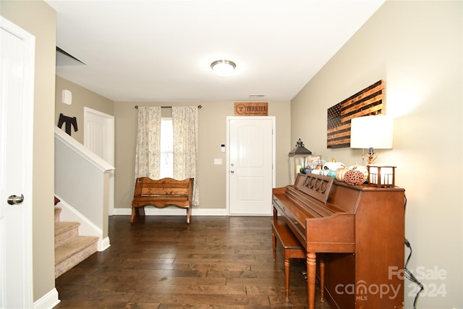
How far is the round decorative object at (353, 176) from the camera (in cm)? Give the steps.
Edges: (343, 177), (366, 177)
Actual span ≈ 16.4 cm
Span in the image = 366 − 343 = 23 px
Focal length ≈ 210 px
Depth = focal length × actual span ÷ span in the image = 210 × 16.4 ÷ 23 = 149.7 cm
